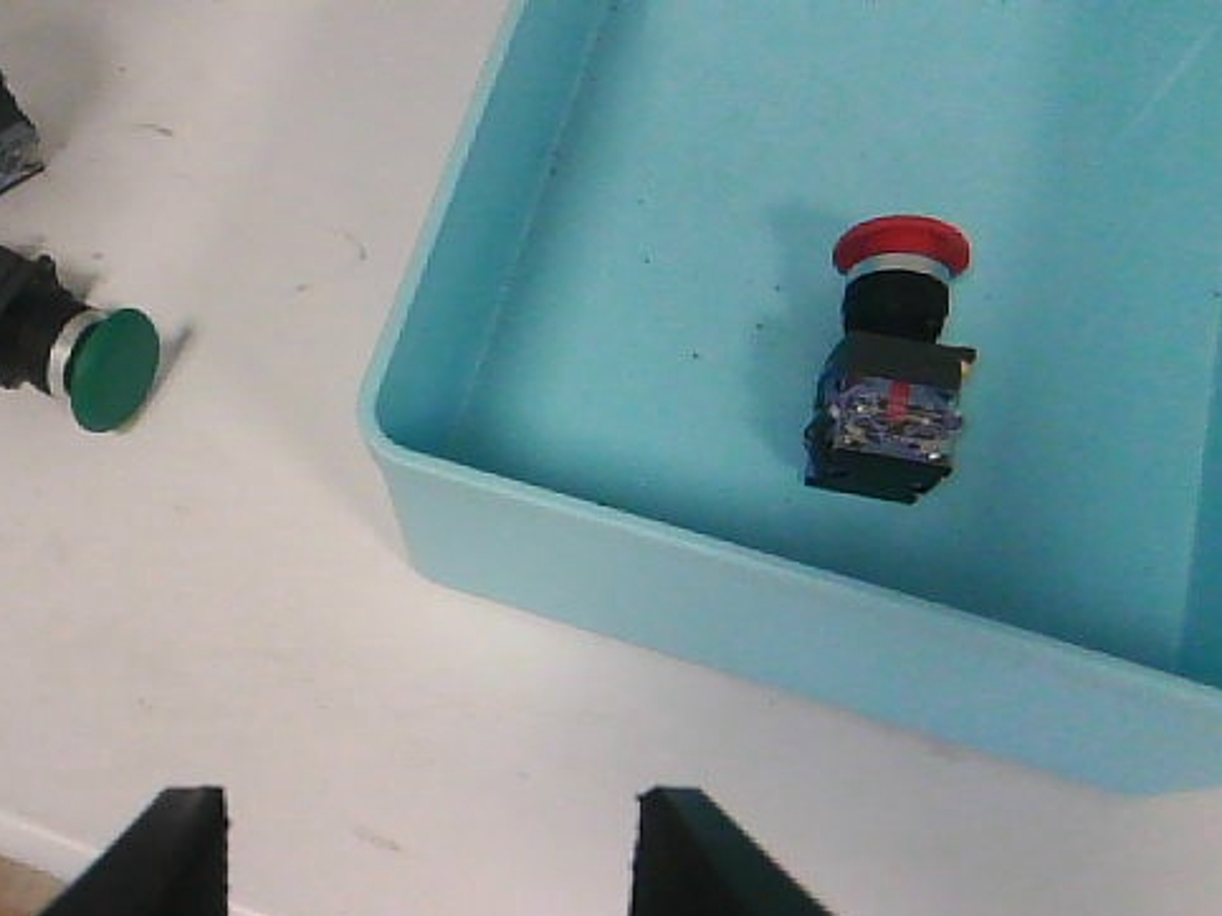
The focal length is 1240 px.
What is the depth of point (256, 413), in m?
0.380
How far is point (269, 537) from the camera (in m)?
0.366
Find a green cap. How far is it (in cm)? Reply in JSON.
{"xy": [112, 368], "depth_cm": 35.8}
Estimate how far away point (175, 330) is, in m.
0.390
